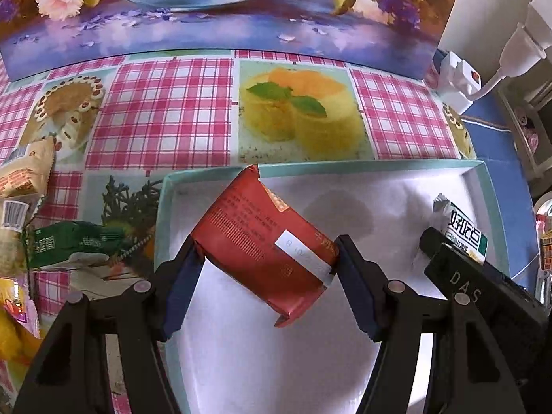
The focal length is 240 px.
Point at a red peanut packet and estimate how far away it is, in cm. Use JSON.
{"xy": [248, 232], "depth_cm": 10.1}
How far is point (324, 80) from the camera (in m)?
0.223
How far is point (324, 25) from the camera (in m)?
0.204
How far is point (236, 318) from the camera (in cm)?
13.2
